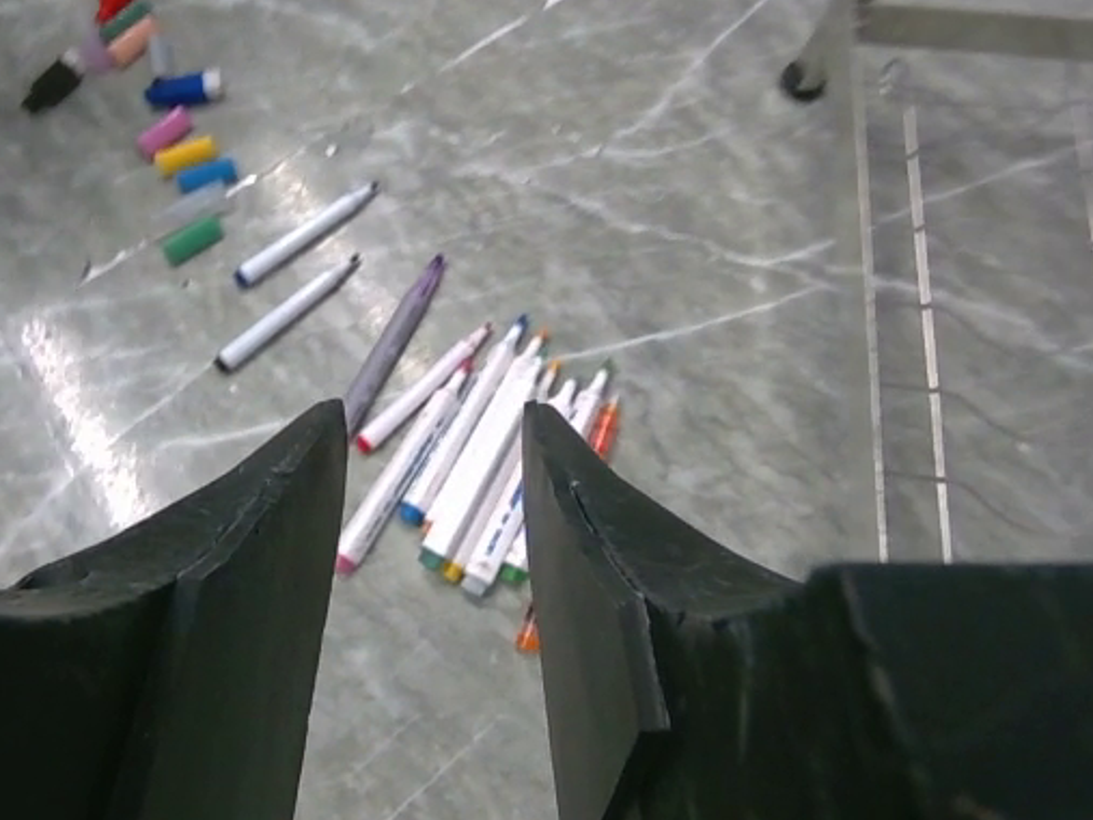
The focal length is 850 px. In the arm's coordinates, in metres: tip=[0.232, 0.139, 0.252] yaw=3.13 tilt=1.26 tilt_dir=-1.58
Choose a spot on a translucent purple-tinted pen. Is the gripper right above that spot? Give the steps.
Translucent purple-tinted pen: at (393, 342)
Spot straight below the gripper: (456, 565)
Gap right in the picture ≈ -0.031 m
Gap up in the picture ≈ 0.104 m
Picture right, in the arm's axes = (cos(yaw), sin(yaw)) = (cos(3.13), sin(3.13)) = (-1.000, 0.012)
Picture up, in the arm's axes = (-sin(yaw), cos(yaw)) = (-0.012, -1.000)
Move = gap right * picture right + gap up * picture up = -0.031 * (-1.000, 0.012) + 0.104 * (-0.012, -1.000) = (0.030, -0.104) m
New position = tip + move = (0.232, 0.139) + (0.030, -0.104) = (0.262, 0.035) m
Distance to move = sqrt(0.030^2 + (-0.104)^2) = 0.108 m
Lined up (within 0.02 m)? 0.108 >= 0.02, so no
